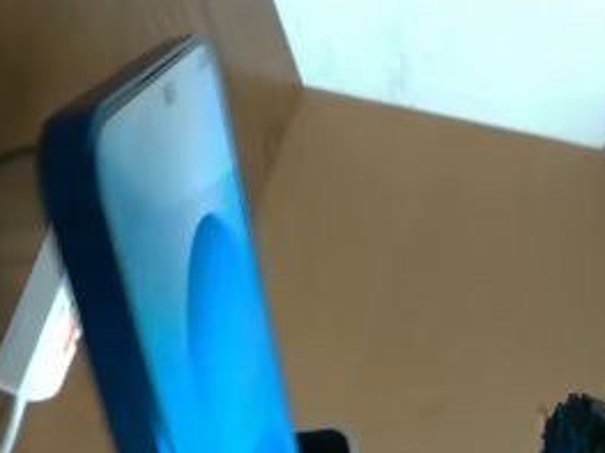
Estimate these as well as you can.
Does the spot at (72, 389) appear deeper in the image than the spot at (417, 394)?
No
Distance from the spot at (567, 254) to the spot at (77, 394), in centimetres?
Roughly 52.8 cm
Say the depth of the spot at (567, 254). Report lengths in centimetres.
Roughly 83.0 cm
I'm checking: the spot at (267, 247) further than 60 cm from the camera?
Yes
Of the two, the spot at (77, 394) and the spot at (380, 221), which one is farther back?
The spot at (380, 221)
Estimate the distance from the camera to the spot at (389, 431). Report lengths in centimetres.
Roughly 81.8 cm
Work out how far the spot at (380, 221) is from the spot at (267, 247). Report lengths in centimetres.
Roughly 13.7 cm
How long would a straight line from the spot at (417, 394) to the spot at (72, 389) be, in centimetres?
Roughly 39.0 cm
